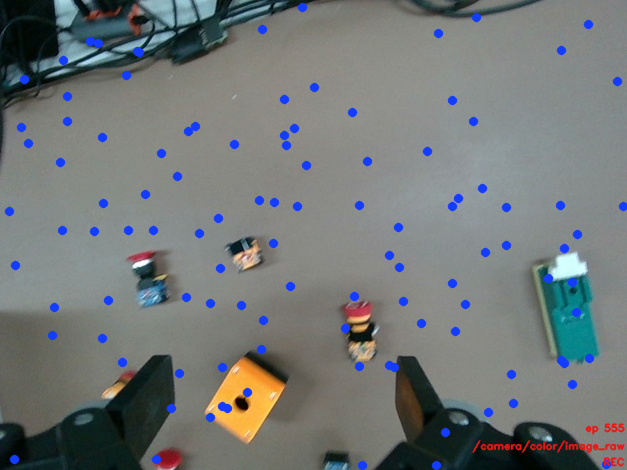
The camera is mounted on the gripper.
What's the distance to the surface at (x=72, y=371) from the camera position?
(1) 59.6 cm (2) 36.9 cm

1

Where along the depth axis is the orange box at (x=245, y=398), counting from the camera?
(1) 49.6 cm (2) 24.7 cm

1

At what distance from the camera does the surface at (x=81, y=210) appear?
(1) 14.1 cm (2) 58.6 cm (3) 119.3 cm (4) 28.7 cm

2

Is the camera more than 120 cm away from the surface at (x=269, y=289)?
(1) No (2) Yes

1

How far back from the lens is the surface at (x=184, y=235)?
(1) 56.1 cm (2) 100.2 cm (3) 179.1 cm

1

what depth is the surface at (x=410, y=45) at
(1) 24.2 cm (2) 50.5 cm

2

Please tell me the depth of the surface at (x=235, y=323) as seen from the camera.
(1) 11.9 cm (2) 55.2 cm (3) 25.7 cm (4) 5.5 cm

2

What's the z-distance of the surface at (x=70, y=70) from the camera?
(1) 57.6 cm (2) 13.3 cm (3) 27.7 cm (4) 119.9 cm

1

